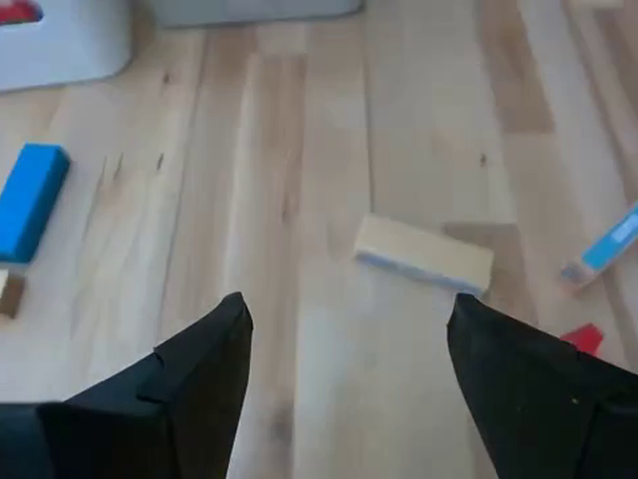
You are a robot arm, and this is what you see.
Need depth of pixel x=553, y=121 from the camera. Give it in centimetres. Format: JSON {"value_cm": 30.8}
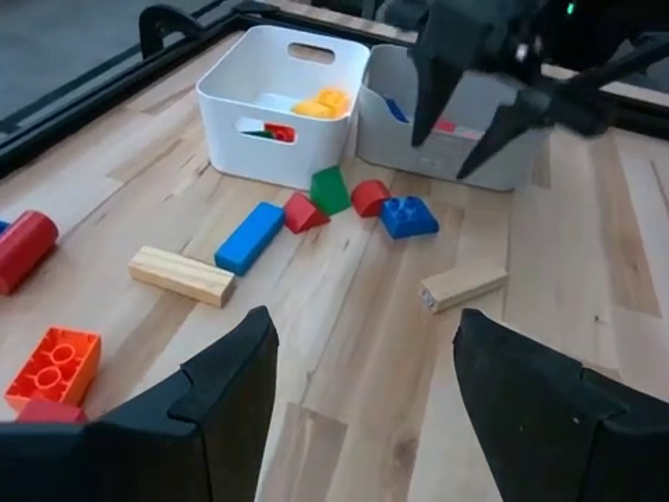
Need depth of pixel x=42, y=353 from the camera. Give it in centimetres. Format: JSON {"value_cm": 26.3}
